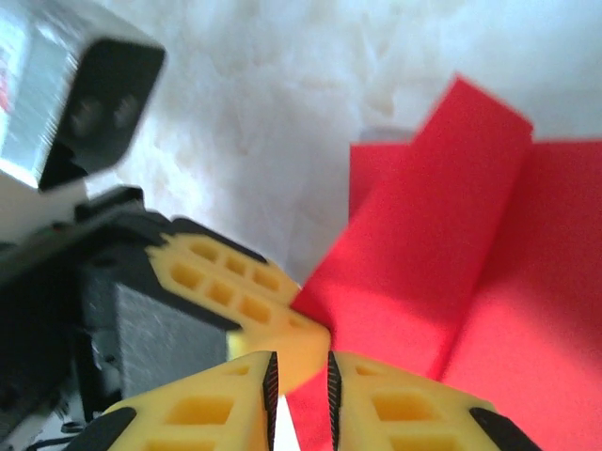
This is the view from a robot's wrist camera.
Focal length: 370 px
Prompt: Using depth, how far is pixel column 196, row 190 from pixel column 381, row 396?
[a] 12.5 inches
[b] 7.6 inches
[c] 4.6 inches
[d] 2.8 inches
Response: [b]

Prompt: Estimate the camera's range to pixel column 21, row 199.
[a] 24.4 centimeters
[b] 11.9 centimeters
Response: [b]

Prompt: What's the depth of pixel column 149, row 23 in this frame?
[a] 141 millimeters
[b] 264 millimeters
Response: [b]

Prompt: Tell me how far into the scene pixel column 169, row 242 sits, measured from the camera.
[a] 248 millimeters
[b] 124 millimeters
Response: [b]

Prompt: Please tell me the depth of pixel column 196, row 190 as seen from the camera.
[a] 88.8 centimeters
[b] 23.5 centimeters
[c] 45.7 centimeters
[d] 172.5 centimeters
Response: [b]

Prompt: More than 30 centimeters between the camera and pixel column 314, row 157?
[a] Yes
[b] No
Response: [b]

